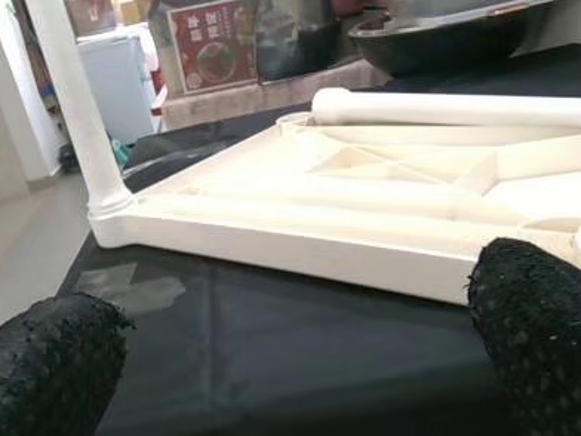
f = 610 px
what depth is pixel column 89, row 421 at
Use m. Roughly 0.082 m
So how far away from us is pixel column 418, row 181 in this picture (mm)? Roughly 550 mm
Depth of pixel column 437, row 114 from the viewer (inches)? Roughly 26.7 in
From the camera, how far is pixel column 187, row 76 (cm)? Roughly 143.4 cm
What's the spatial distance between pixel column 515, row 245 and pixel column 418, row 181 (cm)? Roughly 46.2 cm
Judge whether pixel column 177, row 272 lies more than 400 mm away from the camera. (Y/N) Y
